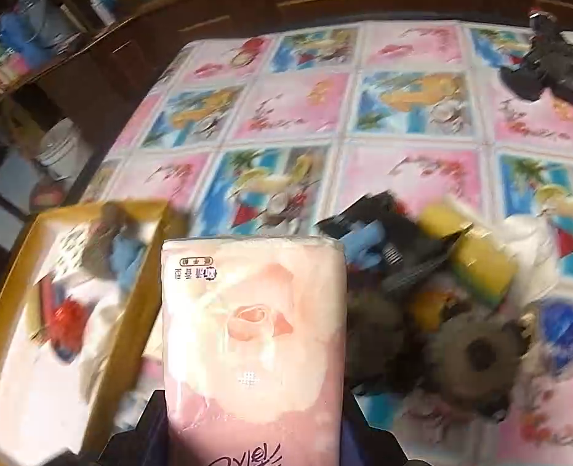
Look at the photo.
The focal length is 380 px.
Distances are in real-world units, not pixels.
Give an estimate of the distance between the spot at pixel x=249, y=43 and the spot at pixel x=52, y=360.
Roughly 60.2 centimeters.
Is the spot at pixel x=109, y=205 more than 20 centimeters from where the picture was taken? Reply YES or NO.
YES.
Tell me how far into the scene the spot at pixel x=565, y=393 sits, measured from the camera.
Roughly 21.4 centimeters.
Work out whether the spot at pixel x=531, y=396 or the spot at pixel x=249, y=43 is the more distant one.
The spot at pixel x=249, y=43.
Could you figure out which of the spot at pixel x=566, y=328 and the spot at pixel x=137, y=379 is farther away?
The spot at pixel x=137, y=379.
